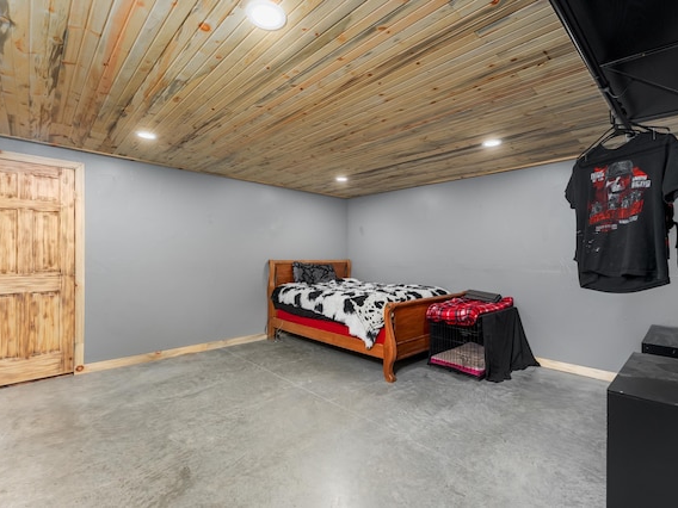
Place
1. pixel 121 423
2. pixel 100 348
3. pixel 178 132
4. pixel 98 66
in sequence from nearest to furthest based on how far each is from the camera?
pixel 98 66 < pixel 121 423 < pixel 178 132 < pixel 100 348

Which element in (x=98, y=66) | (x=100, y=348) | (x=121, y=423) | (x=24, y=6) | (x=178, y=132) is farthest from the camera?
(x=100, y=348)

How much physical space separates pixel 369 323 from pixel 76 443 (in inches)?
98.6

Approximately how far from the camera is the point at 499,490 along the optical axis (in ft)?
6.08

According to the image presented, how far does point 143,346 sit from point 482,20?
4.41 meters

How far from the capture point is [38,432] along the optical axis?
8.04 ft

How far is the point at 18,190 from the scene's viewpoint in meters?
3.40

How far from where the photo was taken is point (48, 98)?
8.03ft

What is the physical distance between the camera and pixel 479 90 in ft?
7.37

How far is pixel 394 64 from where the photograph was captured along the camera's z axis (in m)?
1.97

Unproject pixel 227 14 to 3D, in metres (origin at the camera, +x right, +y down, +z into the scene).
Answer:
(-0.51, -1.10, 1.59)

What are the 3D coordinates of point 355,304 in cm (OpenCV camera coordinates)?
(18, 57, 386)

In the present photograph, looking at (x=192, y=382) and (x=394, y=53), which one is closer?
(x=394, y=53)

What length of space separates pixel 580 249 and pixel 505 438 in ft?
4.48

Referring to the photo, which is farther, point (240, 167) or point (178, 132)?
point (240, 167)

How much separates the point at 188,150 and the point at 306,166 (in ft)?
4.30

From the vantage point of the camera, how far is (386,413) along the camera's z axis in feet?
9.03

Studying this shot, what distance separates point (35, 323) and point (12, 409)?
0.95m

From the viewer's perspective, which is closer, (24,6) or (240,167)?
(24,6)

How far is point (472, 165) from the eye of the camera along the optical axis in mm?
4010

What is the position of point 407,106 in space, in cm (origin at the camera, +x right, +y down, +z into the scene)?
(50, -107, 251)

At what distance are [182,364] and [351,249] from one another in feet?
11.0

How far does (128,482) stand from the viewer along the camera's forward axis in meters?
1.92
